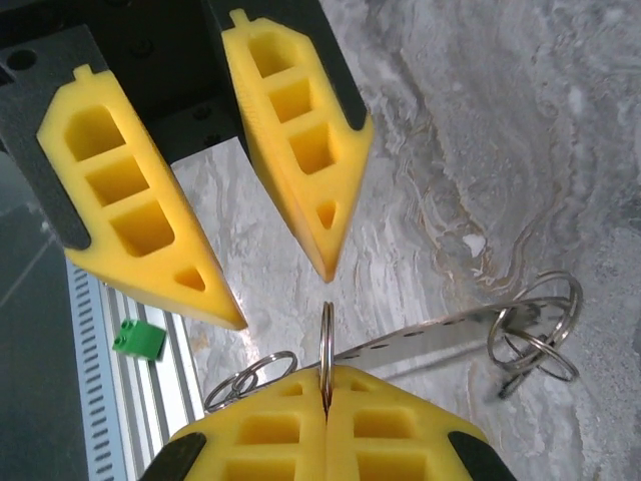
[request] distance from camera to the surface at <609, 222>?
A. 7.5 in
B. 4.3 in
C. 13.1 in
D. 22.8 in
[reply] C
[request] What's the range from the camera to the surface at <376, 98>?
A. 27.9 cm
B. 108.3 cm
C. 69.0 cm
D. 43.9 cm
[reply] D
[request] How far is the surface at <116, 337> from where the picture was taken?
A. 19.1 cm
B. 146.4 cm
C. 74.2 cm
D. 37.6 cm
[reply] D
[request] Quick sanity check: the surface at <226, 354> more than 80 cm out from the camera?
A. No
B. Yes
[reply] A
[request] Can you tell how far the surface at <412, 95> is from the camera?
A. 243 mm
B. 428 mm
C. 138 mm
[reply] B
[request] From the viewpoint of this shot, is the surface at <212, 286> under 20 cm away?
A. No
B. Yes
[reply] B
